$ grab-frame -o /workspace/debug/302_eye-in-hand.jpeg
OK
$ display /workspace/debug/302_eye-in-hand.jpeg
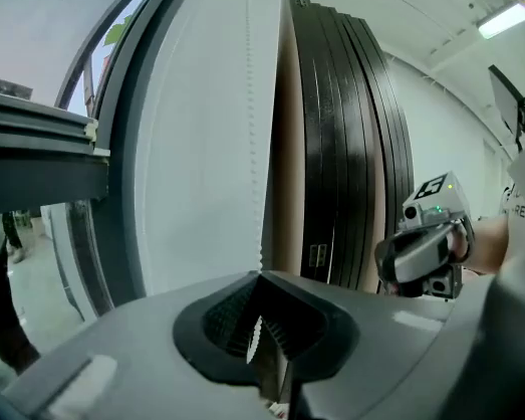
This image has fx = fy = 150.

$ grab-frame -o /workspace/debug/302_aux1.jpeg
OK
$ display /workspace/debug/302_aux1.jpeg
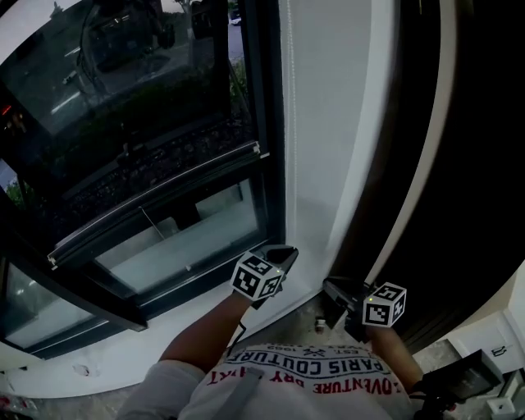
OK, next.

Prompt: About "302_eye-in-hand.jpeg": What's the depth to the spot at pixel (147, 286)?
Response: The depth is 0.263 m.

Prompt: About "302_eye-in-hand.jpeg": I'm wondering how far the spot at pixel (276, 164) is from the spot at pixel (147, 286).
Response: I'd say 0.377 m.

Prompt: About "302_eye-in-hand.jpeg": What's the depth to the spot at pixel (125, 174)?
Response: Around 0.201 m.

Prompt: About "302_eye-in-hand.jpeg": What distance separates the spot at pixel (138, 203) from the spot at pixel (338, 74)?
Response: It comes to 0.590 m.

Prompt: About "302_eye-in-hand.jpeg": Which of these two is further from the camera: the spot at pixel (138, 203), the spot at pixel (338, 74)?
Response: The more distant is the spot at pixel (338, 74).

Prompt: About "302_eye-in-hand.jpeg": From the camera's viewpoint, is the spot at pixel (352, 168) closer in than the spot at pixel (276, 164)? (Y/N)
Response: N

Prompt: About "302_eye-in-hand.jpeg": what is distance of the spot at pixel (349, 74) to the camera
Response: It's roughly 0.312 m from the lens.

